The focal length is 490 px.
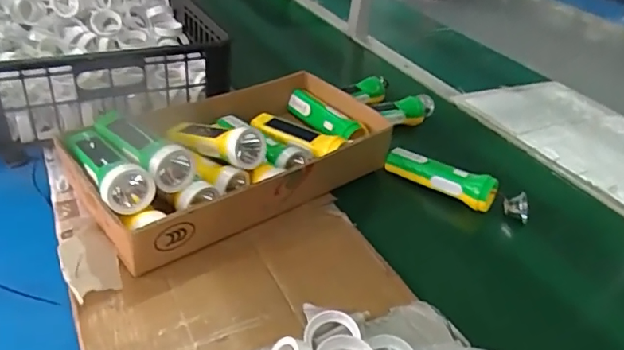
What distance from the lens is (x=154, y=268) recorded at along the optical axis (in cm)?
55.0

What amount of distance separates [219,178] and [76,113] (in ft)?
0.903

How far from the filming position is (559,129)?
95.6 cm

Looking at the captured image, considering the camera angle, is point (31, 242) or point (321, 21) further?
point (31, 242)

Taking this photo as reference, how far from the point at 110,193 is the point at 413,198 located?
434 millimetres

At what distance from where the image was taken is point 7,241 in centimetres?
183.3

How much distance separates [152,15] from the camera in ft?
3.318

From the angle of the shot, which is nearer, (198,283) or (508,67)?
(198,283)

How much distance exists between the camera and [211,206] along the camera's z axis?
547 mm

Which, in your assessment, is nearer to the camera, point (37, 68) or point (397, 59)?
point (37, 68)

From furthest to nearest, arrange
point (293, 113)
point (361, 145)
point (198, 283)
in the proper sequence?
point (293, 113) → point (361, 145) → point (198, 283)

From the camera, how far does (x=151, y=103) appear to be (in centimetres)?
77.7

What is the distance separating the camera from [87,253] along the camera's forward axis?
55.0 centimetres

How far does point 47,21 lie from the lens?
917 millimetres

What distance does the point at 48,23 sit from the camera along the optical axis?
917mm

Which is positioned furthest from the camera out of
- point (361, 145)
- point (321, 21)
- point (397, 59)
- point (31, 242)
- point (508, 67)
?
point (31, 242)

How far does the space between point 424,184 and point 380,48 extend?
0.603 metres

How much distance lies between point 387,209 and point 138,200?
37.7 cm

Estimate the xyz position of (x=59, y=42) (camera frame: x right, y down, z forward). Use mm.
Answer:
(-480, -252, 940)

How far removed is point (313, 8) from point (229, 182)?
1.059 m

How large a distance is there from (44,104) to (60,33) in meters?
0.283

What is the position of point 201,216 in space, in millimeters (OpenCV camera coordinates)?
(-121, 46, 545)

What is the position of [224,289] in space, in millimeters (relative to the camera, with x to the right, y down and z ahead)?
(-95, 124, 539)
